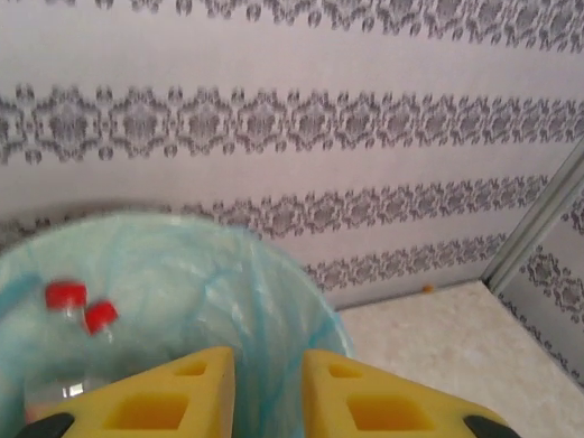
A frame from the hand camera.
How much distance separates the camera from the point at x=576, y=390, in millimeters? about 728 mm
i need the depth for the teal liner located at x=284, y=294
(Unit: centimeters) about 35.4 cm
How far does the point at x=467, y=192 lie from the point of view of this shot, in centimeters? about 69.4 cm
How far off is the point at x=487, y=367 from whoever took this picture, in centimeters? about 71.9 cm
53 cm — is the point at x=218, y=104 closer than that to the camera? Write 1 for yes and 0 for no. 1
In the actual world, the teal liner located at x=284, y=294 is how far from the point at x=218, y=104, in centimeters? about 18.7 cm
